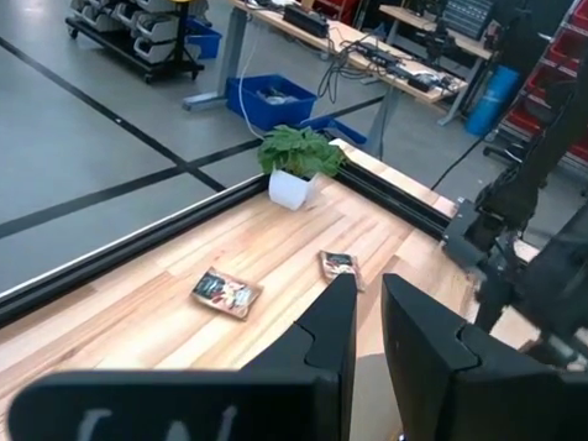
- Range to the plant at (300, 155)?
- 63 centimetres
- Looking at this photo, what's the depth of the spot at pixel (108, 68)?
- 301 centimetres
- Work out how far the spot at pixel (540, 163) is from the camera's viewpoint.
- 58 centimetres
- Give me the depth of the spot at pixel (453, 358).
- 6 centimetres
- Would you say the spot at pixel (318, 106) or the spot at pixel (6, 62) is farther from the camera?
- the spot at pixel (318, 106)
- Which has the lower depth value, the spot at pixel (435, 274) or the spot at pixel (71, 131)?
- the spot at pixel (435, 274)
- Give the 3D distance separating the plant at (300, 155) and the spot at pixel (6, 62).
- 289 centimetres
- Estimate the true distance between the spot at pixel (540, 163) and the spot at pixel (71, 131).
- 235 centimetres
